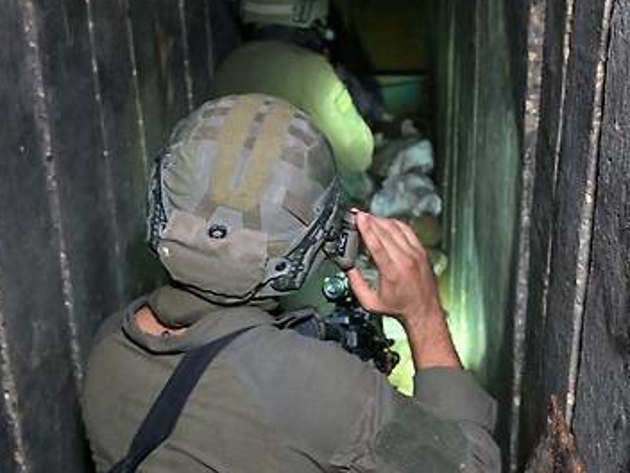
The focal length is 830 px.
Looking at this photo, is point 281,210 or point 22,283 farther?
point 22,283

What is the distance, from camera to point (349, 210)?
206 cm

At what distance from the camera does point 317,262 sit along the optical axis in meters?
1.93

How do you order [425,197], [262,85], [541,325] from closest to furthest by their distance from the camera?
[541,325] → [262,85] → [425,197]

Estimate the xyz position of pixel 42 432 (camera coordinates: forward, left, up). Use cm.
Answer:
(245, 77, -56)

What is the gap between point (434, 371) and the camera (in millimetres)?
1987

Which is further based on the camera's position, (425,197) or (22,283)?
(425,197)

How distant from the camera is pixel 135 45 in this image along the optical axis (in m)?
3.10

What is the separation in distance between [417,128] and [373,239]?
563cm

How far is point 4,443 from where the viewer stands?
2290 millimetres

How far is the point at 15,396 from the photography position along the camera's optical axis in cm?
229

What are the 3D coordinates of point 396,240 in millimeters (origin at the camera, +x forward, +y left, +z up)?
(2057, -204, -11)

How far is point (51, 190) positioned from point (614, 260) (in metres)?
1.66

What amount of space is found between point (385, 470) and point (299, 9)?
2975 millimetres

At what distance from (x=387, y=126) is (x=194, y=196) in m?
5.60

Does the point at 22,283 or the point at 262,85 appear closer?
the point at 22,283

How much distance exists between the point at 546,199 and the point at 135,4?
181 cm

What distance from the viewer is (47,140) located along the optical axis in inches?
95.5

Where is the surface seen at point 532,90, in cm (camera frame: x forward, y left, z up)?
(214, -57, 39)

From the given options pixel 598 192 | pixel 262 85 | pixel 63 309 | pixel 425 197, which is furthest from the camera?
pixel 425 197

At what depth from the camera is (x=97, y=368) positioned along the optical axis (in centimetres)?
193

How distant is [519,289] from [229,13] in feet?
9.19

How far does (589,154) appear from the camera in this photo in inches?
62.8
